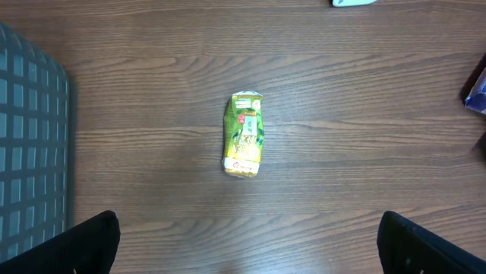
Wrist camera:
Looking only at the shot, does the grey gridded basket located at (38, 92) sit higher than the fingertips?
Yes.
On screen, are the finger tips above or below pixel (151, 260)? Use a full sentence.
In the shot, the finger tips are above pixel (151, 260).
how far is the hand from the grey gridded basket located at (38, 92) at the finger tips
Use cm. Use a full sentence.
The separation between the fingertips and the grey gridded basket measures 37.3 centimetres.
